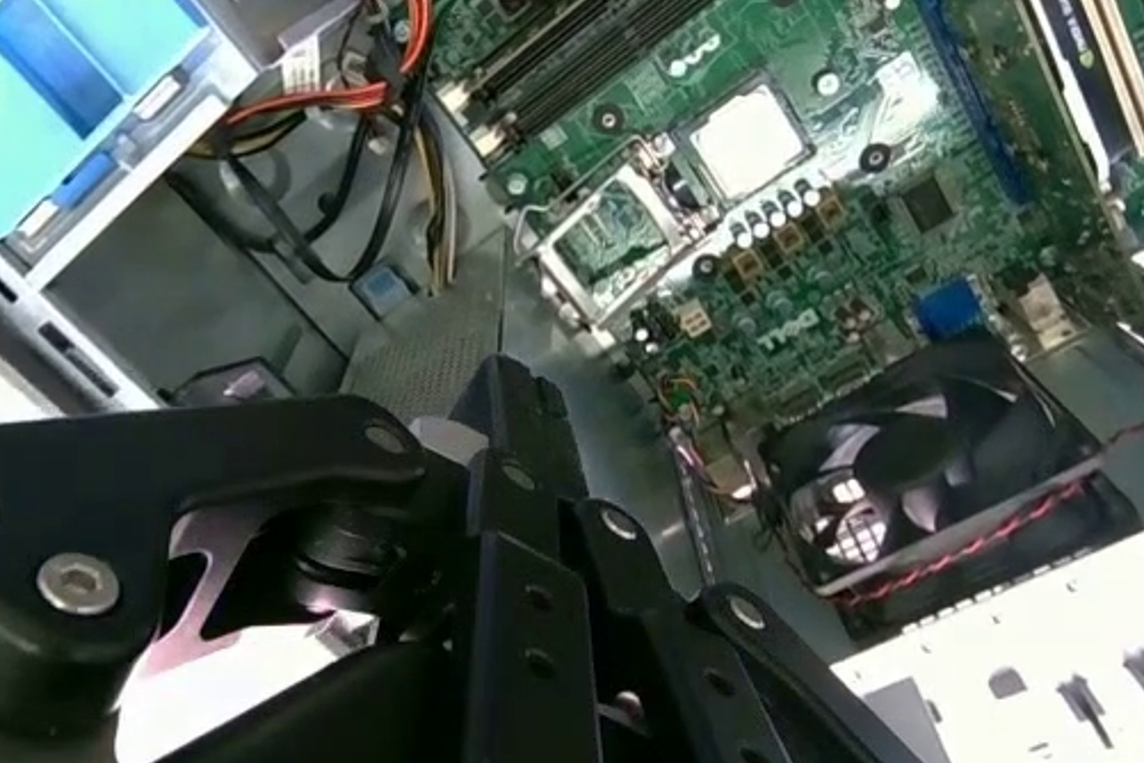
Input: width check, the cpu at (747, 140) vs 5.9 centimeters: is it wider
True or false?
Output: False
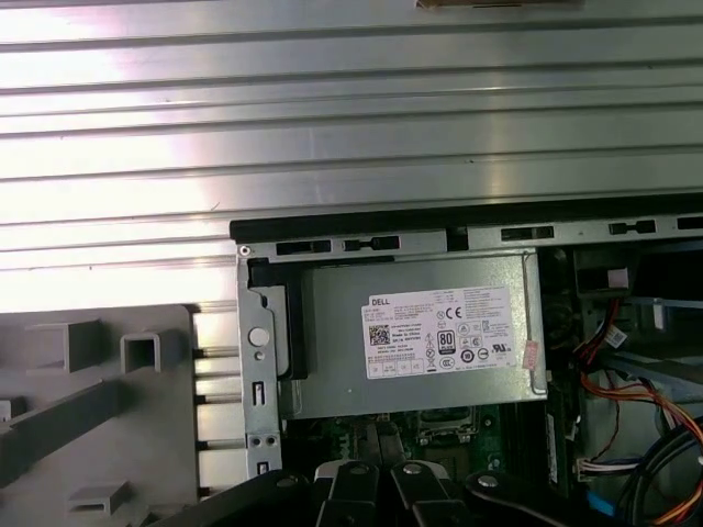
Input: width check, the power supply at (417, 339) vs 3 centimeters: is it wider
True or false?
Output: True
